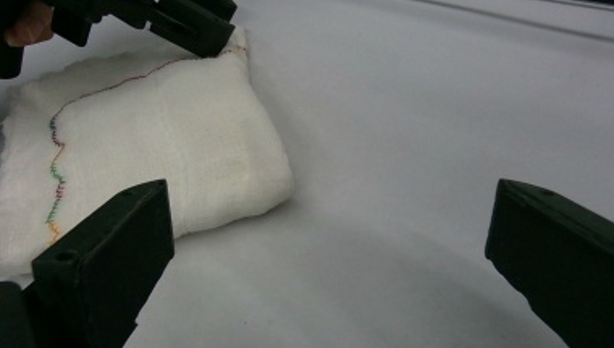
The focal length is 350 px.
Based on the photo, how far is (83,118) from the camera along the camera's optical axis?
0.606ft

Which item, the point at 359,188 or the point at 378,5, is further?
the point at 378,5

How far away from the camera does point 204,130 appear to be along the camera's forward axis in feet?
0.53

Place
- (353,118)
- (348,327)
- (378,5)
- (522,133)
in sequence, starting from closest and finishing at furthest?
(348,327)
(522,133)
(353,118)
(378,5)

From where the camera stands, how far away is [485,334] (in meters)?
0.11

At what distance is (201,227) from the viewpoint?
0.15m

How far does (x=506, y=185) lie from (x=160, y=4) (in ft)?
0.58

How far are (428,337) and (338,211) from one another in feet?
0.18

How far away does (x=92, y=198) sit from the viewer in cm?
15.0

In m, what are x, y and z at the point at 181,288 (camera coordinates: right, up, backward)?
(-0.049, -0.045, -0.137)

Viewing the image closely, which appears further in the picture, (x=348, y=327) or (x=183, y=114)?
(x=183, y=114)

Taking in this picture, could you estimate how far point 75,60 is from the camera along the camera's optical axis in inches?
9.83

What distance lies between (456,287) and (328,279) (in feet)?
0.14

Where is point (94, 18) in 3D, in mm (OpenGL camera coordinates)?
(-101, 74, -162)

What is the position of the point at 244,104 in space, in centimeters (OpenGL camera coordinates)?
(-3.0, 3.4, -16.8)

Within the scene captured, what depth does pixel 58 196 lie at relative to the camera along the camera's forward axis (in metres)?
0.15

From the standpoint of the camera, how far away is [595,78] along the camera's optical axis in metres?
0.15

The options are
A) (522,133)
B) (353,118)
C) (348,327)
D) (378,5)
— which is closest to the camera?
(348,327)

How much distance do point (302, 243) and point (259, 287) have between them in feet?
0.08

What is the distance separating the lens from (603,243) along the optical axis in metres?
0.06

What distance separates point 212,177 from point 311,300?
2.54 inches

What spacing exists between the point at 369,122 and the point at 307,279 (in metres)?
0.08

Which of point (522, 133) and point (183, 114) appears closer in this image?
point (522, 133)
